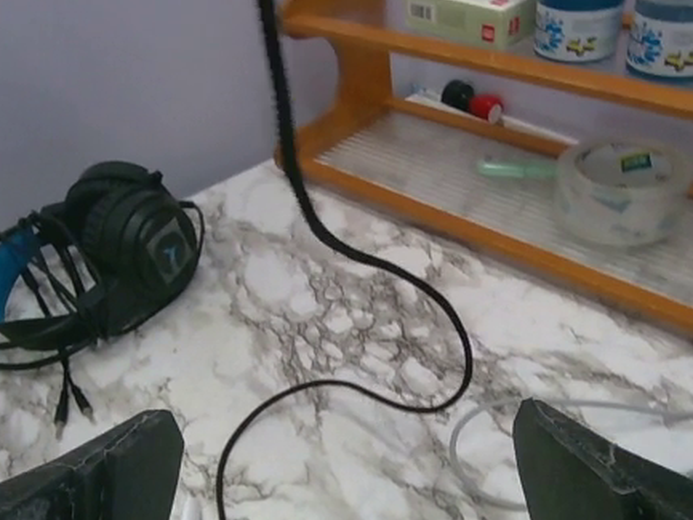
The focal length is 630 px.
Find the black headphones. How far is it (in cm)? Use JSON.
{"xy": [128, 242], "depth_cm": 51.0}
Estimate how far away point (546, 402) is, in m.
0.44
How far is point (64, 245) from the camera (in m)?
0.62
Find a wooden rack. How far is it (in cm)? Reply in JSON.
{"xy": [520, 256], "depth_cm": 53.2}
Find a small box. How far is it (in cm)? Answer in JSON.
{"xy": [471, 8], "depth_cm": 50.9}
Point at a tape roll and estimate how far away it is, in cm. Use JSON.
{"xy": [624, 191], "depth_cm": 51.1}
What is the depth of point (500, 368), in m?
0.47
